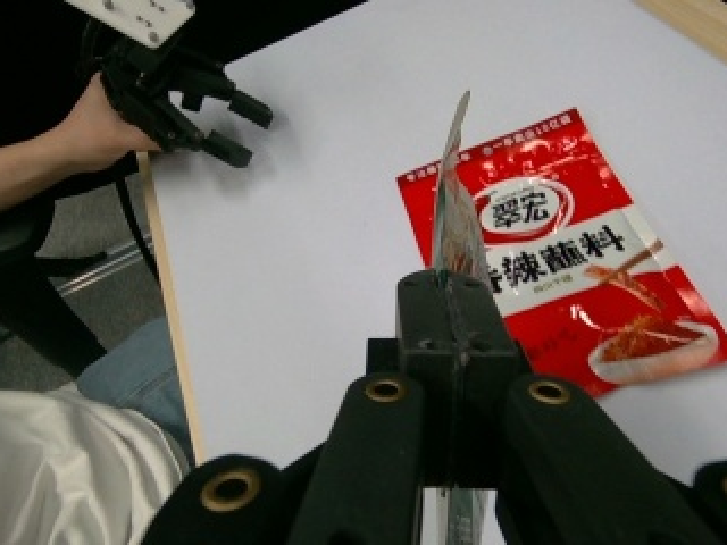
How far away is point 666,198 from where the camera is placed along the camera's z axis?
1.141 feet

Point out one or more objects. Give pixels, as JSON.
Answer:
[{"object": "packet", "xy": [455, 214]}]

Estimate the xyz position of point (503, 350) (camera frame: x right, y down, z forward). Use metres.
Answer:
(0.022, 0.012, 0.077)

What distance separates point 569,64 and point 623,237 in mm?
199

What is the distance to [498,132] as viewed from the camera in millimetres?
421

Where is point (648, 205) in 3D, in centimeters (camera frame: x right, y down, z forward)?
(20.8, -4.9, 34.9)

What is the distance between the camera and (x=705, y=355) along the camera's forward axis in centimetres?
27.8

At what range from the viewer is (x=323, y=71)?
535 mm

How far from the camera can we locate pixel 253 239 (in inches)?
17.18

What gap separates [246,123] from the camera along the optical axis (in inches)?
20.69

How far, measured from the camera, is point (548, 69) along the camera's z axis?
0.45 m

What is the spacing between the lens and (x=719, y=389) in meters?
0.28

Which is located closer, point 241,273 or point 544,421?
point 544,421

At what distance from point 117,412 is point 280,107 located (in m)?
0.35

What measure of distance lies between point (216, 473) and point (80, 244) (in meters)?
1.67

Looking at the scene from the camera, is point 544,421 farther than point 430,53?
No

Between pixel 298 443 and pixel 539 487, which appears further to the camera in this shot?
pixel 298 443

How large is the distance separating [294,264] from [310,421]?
131 millimetres
